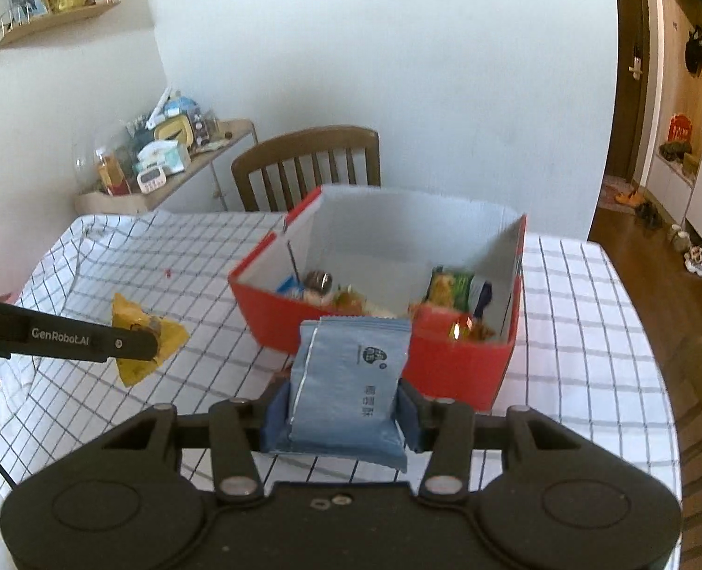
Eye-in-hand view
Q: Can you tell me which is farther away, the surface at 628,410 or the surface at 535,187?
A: surface at 535,187
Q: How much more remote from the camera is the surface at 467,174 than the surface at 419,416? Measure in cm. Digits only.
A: 104.1
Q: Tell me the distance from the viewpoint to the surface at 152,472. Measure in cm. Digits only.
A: 5.2
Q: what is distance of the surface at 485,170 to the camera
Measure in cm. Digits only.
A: 110.7
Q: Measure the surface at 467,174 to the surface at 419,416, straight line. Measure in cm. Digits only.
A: 119.2
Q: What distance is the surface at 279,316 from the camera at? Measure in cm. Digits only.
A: 33.7
